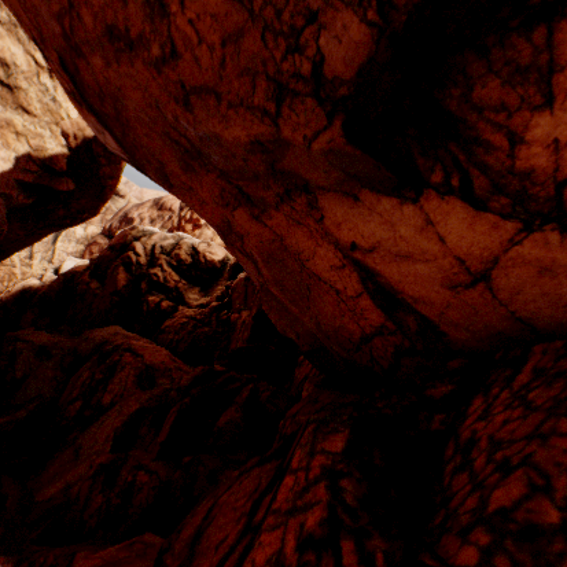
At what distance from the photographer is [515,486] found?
3611 mm

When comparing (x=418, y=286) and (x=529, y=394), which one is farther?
(x=418, y=286)

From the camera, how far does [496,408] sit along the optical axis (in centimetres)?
506

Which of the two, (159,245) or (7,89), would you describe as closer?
(7,89)

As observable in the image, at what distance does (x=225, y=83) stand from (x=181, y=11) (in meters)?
1.09

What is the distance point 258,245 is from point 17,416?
25.1 m

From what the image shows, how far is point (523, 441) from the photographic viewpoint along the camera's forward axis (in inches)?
160

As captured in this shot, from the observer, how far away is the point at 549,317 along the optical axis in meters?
6.03

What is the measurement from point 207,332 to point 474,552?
29684 millimetres

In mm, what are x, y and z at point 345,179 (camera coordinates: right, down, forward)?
(991, -1664, 6820)

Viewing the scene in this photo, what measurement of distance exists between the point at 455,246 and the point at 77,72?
291 inches

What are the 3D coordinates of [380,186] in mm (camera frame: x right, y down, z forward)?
(1508, -1509, 6585)

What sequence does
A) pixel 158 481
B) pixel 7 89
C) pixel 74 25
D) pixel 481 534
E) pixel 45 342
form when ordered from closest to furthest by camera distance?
pixel 481 534 < pixel 74 25 < pixel 158 481 < pixel 7 89 < pixel 45 342

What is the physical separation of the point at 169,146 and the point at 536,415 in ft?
24.6

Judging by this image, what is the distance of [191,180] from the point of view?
30.5ft

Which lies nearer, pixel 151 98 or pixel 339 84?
pixel 339 84

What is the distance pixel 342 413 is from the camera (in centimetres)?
630

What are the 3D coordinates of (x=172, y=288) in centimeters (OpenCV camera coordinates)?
(-960, 36, 3933)

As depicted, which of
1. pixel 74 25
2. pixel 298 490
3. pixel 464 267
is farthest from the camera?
pixel 74 25

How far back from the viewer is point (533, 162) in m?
4.87

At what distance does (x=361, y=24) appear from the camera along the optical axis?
4.62 metres

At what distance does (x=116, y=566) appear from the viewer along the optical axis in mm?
11618

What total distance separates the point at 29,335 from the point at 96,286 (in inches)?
296
